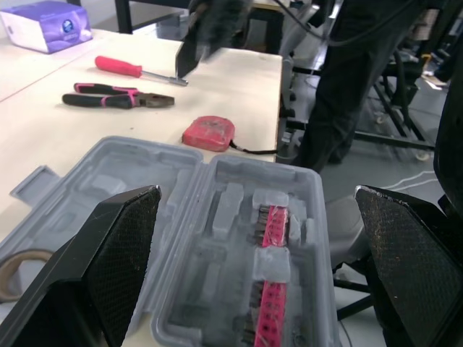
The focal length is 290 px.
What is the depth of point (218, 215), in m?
0.260
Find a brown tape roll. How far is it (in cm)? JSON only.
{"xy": [15, 260], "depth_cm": 20.9}
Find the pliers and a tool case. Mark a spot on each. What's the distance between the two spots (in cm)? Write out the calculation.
Pliers: pixel (123, 97), depth ≈ 40.7 cm
Tool case: pixel (206, 262), depth ≈ 22.9 cm
Difference across the image ≈ 22.4 cm
Depth difference = 40.7 − 22.9 = 17.8 cm
Total distance = √(difference across the image² + depth difference²) = √(22.4² + 17.8²) = 28.6 cm
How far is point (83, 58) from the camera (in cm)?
54.3
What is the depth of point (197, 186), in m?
0.281
